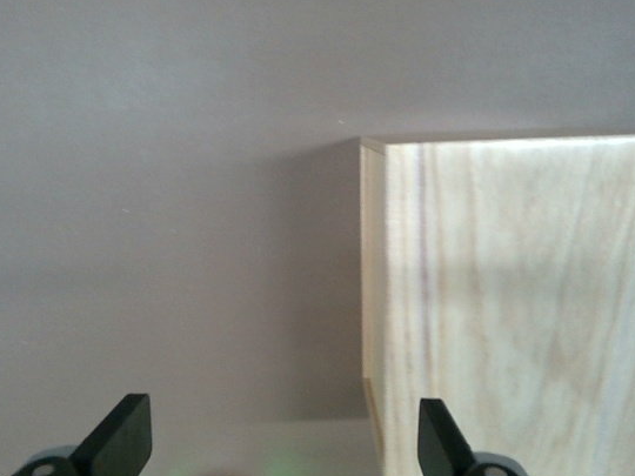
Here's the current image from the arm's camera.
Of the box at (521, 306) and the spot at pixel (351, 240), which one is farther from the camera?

spot at pixel (351, 240)

